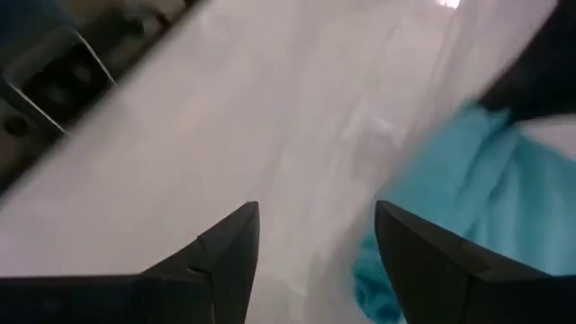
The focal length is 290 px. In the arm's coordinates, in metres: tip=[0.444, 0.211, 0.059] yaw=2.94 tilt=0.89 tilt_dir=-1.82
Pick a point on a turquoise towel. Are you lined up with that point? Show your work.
Turquoise towel: pixel (484, 183)
Where the gripper would land if it went straight down: (301, 250)
Gap right in the image: about 0.105 m
Gap up in the image: about 0.036 m
Image right, in the arm's axes = (cos(yaw), sin(yaw)) = (cos(2.94), sin(2.94)) = (-0.980, 0.200)
Image up, in the arm's axes = (-sin(yaw), cos(yaw)) = (-0.200, -0.980)
Move = gap right * image right + gap up * image up = 0.105 * (-0.980, 0.200) + 0.036 * (-0.200, -0.980) = (-0.110, -0.014) m
Target = tip + move = (0.444, 0.211) + (-0.110, -0.014) = (0.334, 0.197) m
Length of the move = sqrt((-0.110)^2 + (-0.014)^2) = 0.111 m
Lined up (within 0.02 m)? 0.111 >= 0.02, so no
